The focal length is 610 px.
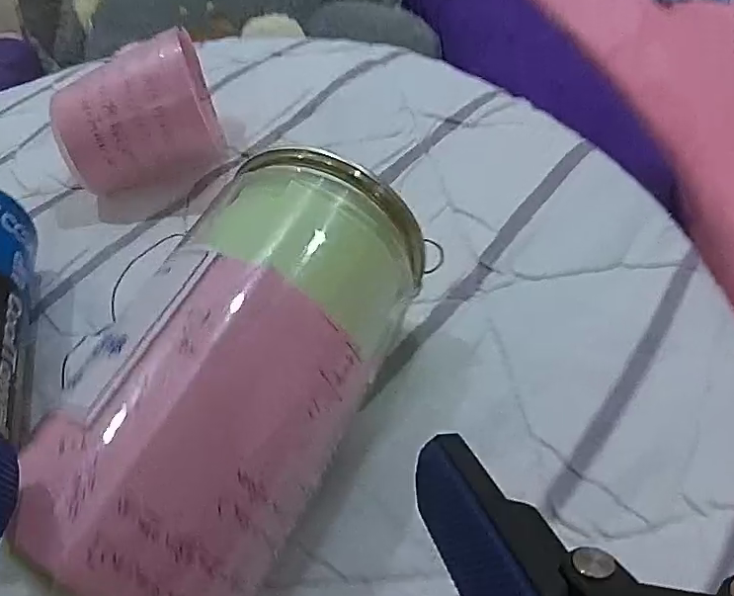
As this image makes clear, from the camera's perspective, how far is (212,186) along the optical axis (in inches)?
10.39

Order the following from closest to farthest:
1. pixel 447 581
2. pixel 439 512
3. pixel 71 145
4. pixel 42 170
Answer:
pixel 439 512 < pixel 447 581 < pixel 71 145 < pixel 42 170

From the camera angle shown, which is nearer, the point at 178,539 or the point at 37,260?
the point at 178,539

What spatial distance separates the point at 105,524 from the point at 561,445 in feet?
0.421

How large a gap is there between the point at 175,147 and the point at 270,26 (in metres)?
0.565

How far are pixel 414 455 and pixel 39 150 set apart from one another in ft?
0.865

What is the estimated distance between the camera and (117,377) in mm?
122

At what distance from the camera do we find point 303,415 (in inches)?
5.30

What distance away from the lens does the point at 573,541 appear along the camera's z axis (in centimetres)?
15.3

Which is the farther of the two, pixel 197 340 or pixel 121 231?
pixel 121 231

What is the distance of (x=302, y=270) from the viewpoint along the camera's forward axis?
0.144m

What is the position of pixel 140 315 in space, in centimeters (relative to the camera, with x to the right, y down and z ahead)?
(-5.2, 0.4, 13.4)

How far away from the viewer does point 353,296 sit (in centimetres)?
15.1

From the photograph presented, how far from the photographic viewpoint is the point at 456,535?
10.0 cm

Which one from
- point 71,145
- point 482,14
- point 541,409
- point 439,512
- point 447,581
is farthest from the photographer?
point 482,14

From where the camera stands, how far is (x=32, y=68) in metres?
0.799

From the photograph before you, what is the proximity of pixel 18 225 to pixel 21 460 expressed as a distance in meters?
0.125

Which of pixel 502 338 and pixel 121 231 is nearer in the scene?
pixel 502 338

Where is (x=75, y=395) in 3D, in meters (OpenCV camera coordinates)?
(-0.063, 0.022, 0.122)

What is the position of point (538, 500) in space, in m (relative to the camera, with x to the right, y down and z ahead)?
(0.051, 0.056, 0.162)

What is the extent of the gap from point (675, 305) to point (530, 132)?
11.2cm

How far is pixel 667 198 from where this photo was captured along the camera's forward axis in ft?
1.658

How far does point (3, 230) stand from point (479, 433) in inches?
6.99
